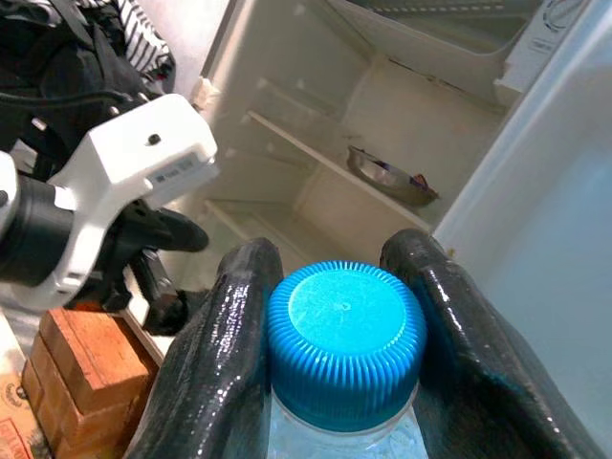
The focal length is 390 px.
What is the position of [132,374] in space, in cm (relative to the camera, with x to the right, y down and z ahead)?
(-28.8, 25.0, 64.7)

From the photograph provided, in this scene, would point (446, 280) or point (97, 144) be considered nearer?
point (446, 280)

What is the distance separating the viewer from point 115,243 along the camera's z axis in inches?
7.41

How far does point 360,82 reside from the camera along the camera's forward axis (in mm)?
802

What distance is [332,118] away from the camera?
2.670ft

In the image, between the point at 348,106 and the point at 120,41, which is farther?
the point at 120,41

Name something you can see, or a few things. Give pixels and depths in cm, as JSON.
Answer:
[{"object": "blue cap", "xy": [344, 341], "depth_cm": 6.5}]

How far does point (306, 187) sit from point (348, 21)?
35.0 cm

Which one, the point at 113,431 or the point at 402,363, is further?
the point at 113,431

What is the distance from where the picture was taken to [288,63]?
0.662 m

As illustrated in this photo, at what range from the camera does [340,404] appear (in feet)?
0.211

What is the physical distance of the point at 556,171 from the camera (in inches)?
10.02

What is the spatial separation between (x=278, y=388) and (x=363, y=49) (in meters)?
0.787

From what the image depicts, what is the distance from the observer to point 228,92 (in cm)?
61.4

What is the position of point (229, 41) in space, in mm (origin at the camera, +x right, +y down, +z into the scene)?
(-111, -274, 572)

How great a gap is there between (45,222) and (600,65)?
295mm

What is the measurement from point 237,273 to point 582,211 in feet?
0.857

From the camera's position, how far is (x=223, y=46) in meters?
0.574
